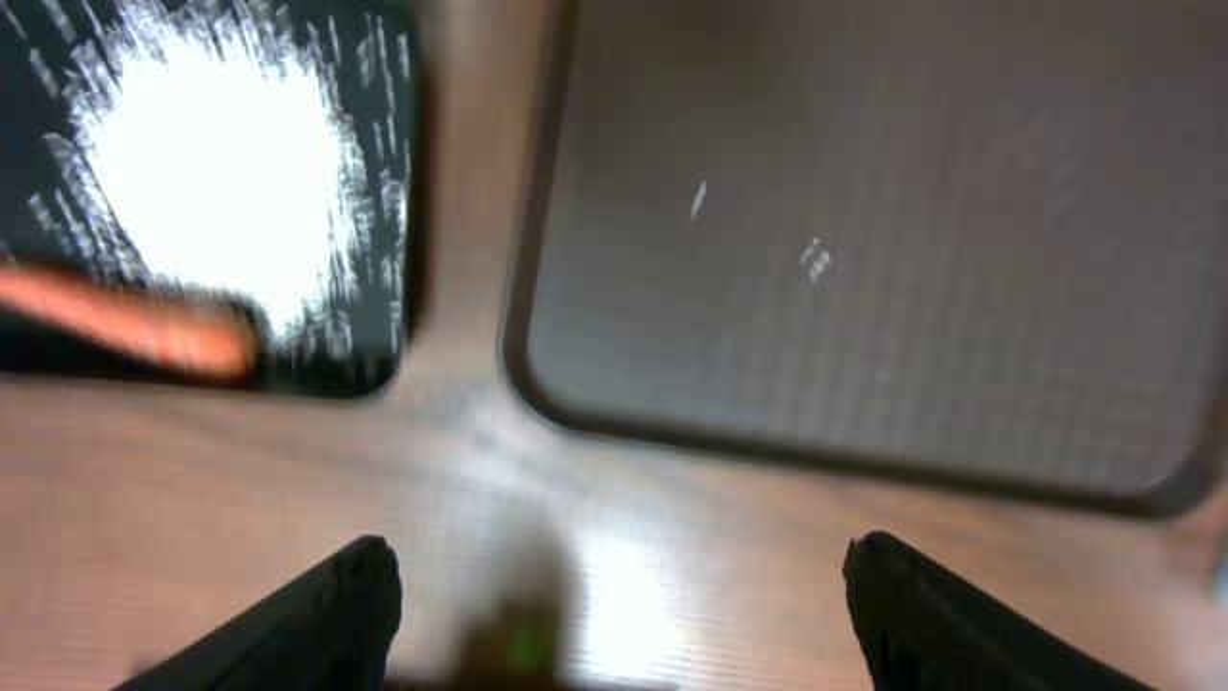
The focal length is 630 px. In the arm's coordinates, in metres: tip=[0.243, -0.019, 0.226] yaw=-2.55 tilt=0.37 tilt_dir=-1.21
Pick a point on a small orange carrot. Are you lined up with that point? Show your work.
Small orange carrot: pixel (188, 336)
Spot straight below the gripper: (579, 367)
Error right in the picture ~ -0.185 m
Error up in the picture ~ 0.017 m
Picture right, in the arm's axes = (cos(yaw), sin(yaw)) = (cos(-2.55), sin(-2.55)) = (-0.830, -0.558)
Picture up, in the arm's axes = (-sin(yaw), cos(yaw)) = (0.558, -0.830)
Move = error right * picture right + error up * picture up = -0.185 * (-0.830, -0.558) + 0.017 * (0.558, -0.830) = (0.163, 0.089) m
New position = tip + move = (0.243, -0.019) + (0.163, 0.089) = (0.406, 0.070) m
Distance to move = sqrt(0.163**2 + 0.089**2) = 0.186 m
Lined up (within 0.02 m)? 0.186 >= 0.02, so no
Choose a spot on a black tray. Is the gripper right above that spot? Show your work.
Black tray: pixel (872, 260)
Spot straight below the gripper: (579, 367)
Error right in the picture ~ 0.155 m
Error up in the picture ~ 0.059 m
Picture right, in the arm's axes = (cos(yaw), sin(yaw)) = (cos(-2.55), sin(-2.55)) = (-0.830, -0.558)
Picture up, in the arm's axes = (-sin(yaw), cos(yaw)) = (0.558, -0.830)
Move = error right * picture right + error up * picture up = 0.155 * (-0.830, -0.558) + 0.059 * (0.558, -0.830) = (-0.096, -0.135) m
New position = tip + move = (0.243, -0.019) + (-0.096, -0.135) = (0.147, -0.154) m
Distance to move = sqrt((-0.096)**2 + (-0.135)**2) = 0.166 m
Lined up (within 0.02 m)? 0.166 >= 0.02, so no
